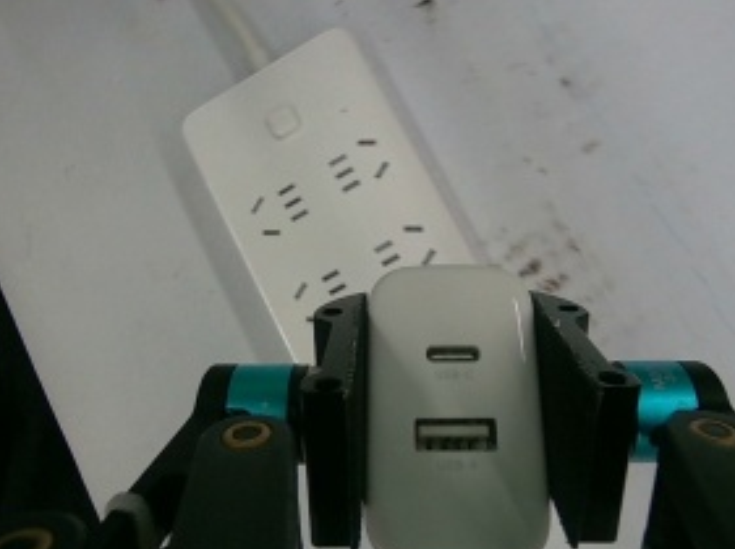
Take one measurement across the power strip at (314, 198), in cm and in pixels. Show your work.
Real size ≈ 8.5 cm
Endpoints: (236, 242), (412, 144)
Apparent size = √((412 - 236)² + (242 - 144)²) = 201 px
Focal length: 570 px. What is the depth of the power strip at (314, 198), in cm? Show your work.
Distance from the camera = focal length × real size / apparent size = 570 × 8.5 / 201 = 24.1 cm
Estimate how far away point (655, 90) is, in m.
0.25
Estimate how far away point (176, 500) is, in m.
0.07
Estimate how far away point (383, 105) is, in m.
0.24
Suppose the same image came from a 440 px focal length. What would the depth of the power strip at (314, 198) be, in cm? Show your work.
Distance from the camera = focal length × real size / apparent size = 440 × 8.5 / 201 = 18.6 cm
